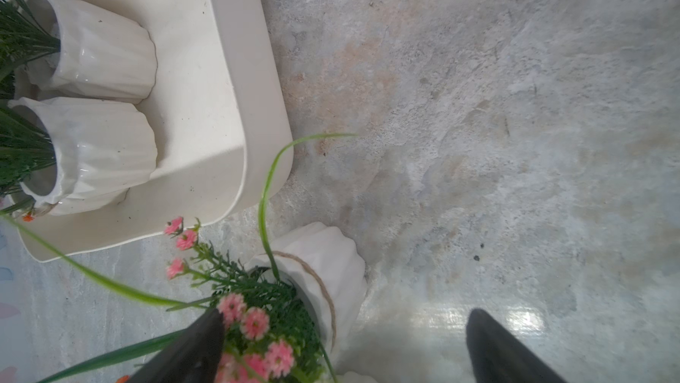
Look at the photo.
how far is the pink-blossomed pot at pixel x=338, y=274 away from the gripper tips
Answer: The gap is 6.8 centimeters.
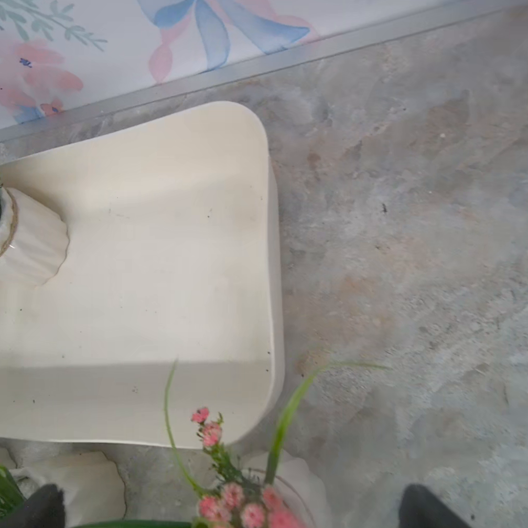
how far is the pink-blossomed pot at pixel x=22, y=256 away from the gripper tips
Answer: The gap is 36.3 centimeters.
